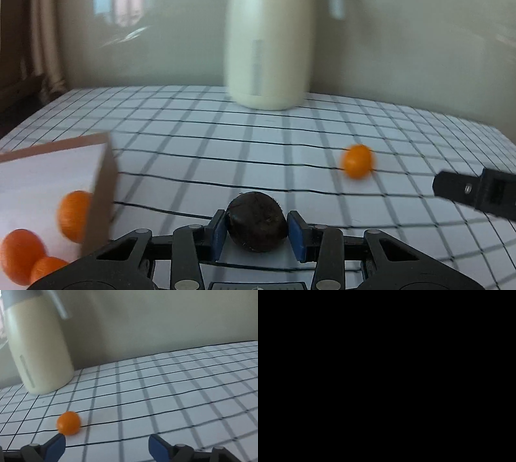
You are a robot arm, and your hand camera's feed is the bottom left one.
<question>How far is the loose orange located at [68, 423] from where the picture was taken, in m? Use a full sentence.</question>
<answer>Looking through the camera, the loose orange located at [68, 423] is about 0.240 metres away.</answer>
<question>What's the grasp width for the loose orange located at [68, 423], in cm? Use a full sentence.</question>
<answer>The breadth of the loose orange located at [68, 423] is about 3.6 centimetres.</answer>
